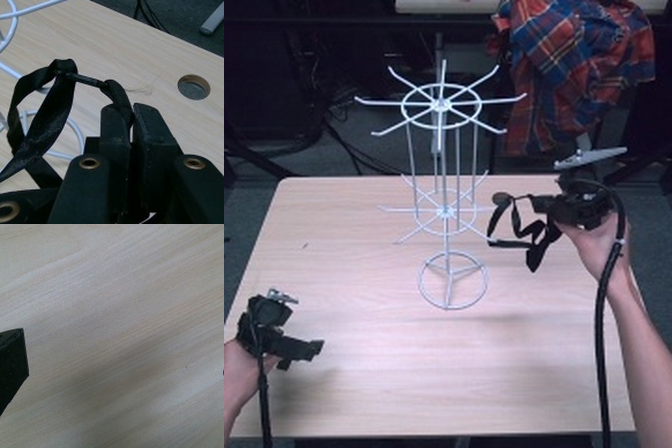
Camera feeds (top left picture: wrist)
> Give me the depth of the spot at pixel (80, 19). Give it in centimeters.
47.9 cm
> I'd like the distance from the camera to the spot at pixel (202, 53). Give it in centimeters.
43.2 cm
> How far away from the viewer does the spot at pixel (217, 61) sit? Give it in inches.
16.6 in
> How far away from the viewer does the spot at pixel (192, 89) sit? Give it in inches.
15.7 in
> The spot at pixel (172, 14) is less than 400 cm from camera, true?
Yes
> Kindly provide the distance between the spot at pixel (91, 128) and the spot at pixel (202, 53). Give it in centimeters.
23.6 cm
